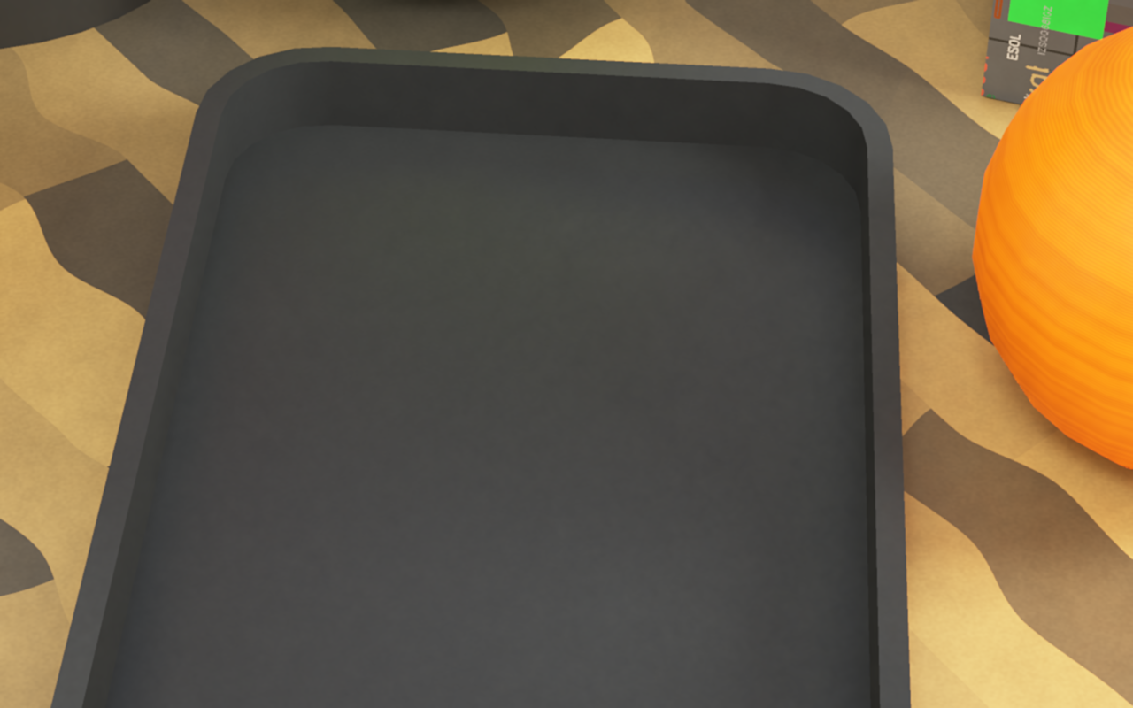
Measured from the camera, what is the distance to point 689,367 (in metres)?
0.50

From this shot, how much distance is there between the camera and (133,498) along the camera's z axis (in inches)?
18.05

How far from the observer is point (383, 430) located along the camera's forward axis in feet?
1.60

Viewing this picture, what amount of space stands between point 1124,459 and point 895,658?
0.06 m

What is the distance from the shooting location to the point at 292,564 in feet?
1.53

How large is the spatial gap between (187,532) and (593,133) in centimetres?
11.6

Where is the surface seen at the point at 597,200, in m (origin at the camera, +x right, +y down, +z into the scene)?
(0.005, -0.026, 0.533)

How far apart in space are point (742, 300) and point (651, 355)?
21mm

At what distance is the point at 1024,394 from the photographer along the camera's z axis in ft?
1.65

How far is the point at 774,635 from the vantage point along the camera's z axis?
45.7 centimetres

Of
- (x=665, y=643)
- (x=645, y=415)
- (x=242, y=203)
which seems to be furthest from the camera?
(x=242, y=203)

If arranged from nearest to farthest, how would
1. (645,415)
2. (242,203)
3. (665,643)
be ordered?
(665,643), (645,415), (242,203)

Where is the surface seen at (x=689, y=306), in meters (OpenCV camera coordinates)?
(0.020, -0.008, 0.512)

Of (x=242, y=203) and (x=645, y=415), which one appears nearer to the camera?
(x=645, y=415)

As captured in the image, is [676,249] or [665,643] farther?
[676,249]

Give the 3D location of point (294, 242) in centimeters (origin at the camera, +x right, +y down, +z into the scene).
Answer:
(-4.5, -1.8, 52.3)

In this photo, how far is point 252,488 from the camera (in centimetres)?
47.8

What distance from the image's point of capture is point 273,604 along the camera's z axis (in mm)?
460

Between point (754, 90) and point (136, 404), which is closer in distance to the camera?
point (136, 404)

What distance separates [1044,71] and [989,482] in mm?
98

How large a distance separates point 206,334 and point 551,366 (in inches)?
2.20

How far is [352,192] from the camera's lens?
0.53 meters

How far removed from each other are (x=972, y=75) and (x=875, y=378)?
4.17 inches
